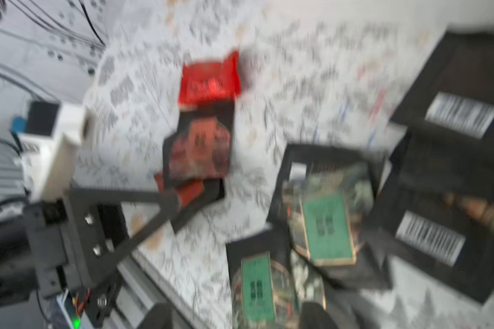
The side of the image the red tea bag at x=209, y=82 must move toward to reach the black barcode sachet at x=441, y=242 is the right.
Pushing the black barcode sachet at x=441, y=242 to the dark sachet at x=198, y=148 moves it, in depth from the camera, farther
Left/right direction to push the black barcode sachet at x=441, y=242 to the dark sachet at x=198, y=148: left.
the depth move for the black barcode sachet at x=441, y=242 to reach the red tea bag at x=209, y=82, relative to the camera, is farther
